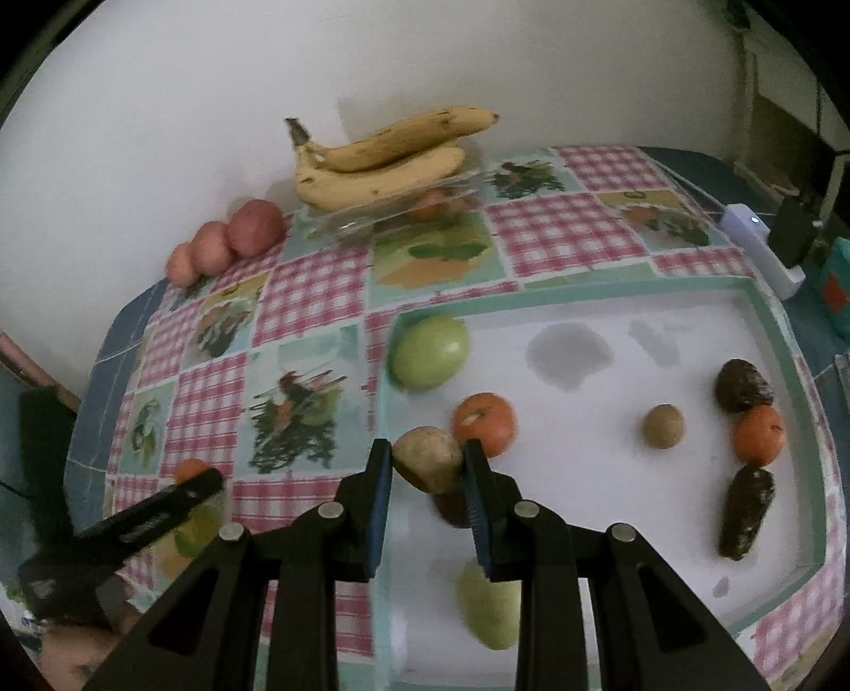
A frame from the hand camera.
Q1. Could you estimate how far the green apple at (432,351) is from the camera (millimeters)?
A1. 189 mm.

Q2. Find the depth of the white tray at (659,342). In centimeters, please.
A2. 18.6 cm.

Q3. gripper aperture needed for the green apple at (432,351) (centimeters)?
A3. 5.2 cm.

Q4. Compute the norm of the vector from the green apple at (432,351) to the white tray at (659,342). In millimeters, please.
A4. 161 mm.

